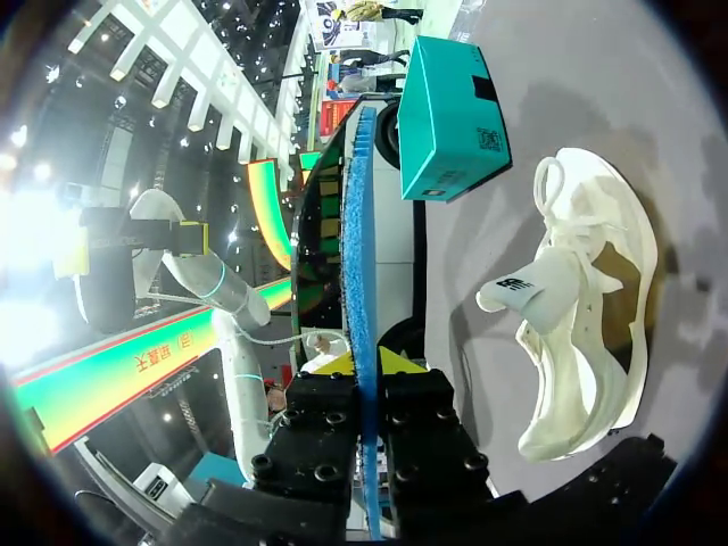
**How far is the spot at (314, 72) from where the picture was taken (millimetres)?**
6117 millimetres

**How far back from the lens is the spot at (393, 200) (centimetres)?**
260.9 centimetres

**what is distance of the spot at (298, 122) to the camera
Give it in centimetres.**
640.7 centimetres

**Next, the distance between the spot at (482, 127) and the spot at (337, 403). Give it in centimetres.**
42.3 centimetres

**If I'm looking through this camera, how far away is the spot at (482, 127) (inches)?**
12.8 inches

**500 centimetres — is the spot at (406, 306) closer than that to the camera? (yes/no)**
yes

